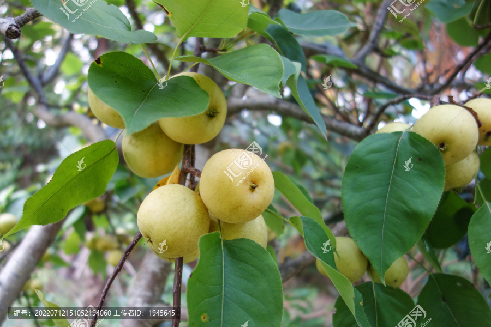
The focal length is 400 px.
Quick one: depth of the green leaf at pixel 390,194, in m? Around 0.287 m
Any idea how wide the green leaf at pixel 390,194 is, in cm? Around 6.8 cm
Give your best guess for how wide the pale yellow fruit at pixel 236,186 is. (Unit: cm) Around 4.7 cm
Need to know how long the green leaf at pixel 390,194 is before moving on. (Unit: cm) Around 10.0 cm
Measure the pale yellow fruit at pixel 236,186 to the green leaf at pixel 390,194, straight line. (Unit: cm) Around 11.6 cm
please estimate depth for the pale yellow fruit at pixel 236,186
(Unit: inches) Around 9.7 in
